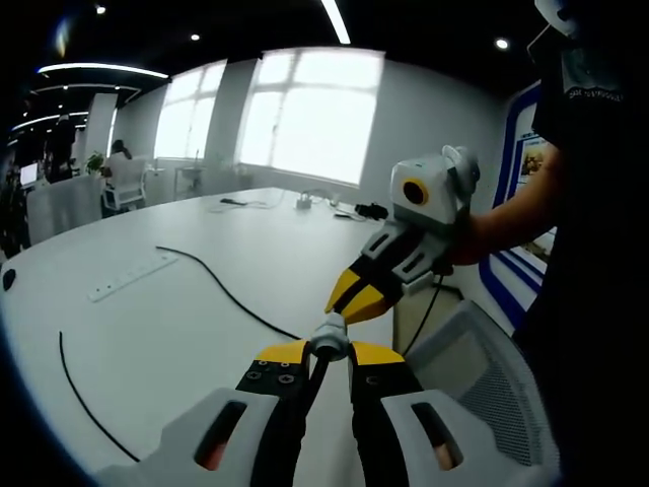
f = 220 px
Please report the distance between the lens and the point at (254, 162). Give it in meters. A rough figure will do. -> approx. 2.65 m
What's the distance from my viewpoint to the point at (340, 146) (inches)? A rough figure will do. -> approx. 89 in
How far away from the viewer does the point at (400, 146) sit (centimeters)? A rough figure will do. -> approx. 204 cm
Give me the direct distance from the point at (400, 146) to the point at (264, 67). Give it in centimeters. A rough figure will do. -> approx. 227 cm
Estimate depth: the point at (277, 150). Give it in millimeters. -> approx. 2505 mm
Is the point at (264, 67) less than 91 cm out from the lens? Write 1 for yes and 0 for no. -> 0
